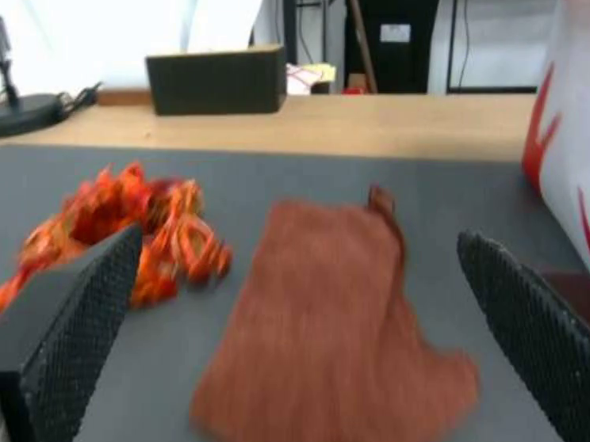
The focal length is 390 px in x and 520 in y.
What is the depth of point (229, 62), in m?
0.651
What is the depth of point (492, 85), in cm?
256.6
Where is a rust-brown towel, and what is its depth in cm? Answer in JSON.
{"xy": [332, 329], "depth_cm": 21.9}
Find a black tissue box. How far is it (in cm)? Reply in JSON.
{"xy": [215, 80], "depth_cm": 66.8}
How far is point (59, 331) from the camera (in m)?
0.074
